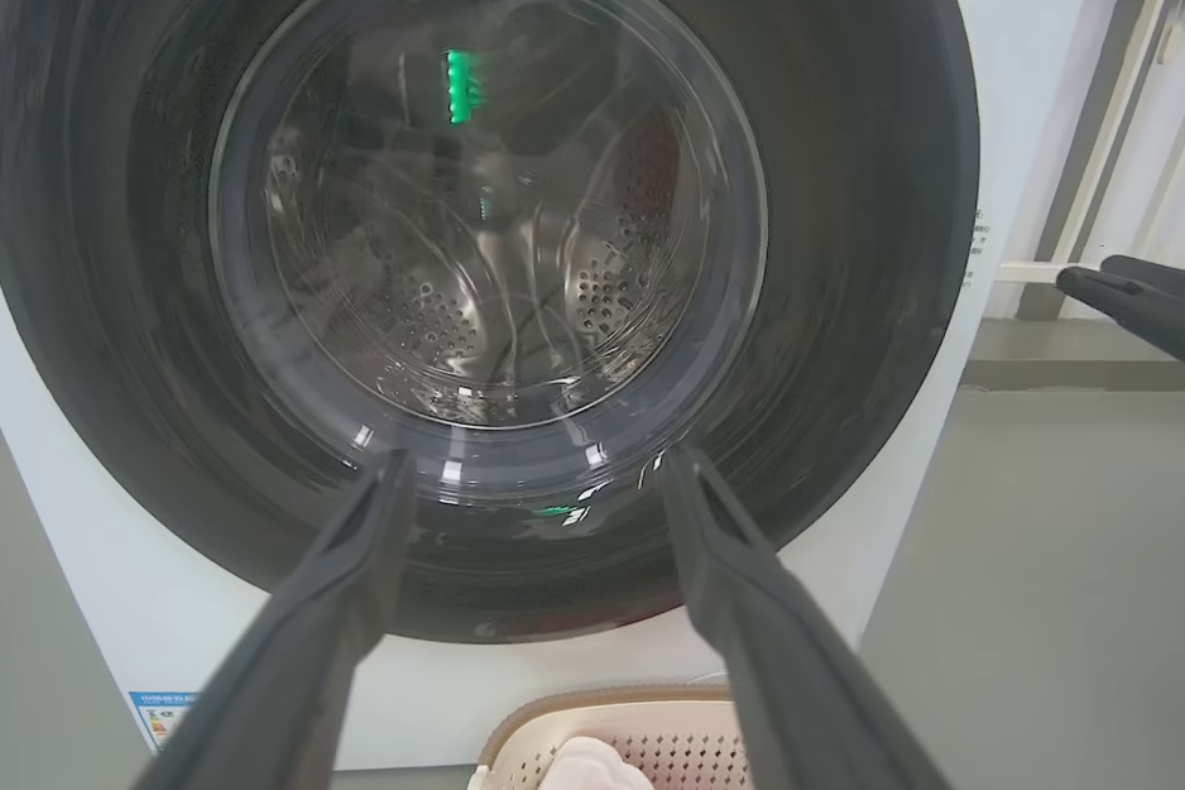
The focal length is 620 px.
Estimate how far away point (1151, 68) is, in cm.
123.1
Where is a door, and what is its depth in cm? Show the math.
Pixel: (842, 303)
Edges: (0, 283), (960, 283)
Apparent span = 960 - 0 = 960 px
Physical span: about 47.2 cm
Depth = focal length * physical span / apparent span = 620 * 47.2 / 960 = 30.5 cm
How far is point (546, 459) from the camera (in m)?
0.420
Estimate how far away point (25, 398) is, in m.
0.351
